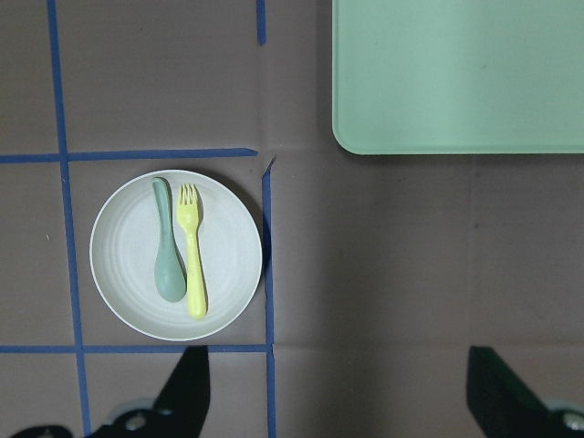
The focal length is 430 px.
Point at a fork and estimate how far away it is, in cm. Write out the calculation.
Position in the image: (187, 205)
Edge pixels: (185, 184), (199, 318)
Size in the image = √((199 − 185)² + (318 − 184)²) = 135 px
Physical size ≈ 16.1 cm
Depth = focal length × physical size ÷ size in the image = 430 × 16.1 ÷ 135 = 51.3 cm
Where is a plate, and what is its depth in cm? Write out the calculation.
Position in the image: (126, 228)
Edge pixels: (89, 255), (261, 255)
Size in the image = 261 − 89 = 172 px
Physical size ≈ 20.3 cm
Depth = focal length × physical size ÷ size in the image = 430 × 20.3 ÷ 172 = 50.8 cm
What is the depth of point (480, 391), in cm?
12.6
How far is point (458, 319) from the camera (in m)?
0.515
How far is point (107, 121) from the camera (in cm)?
49.2
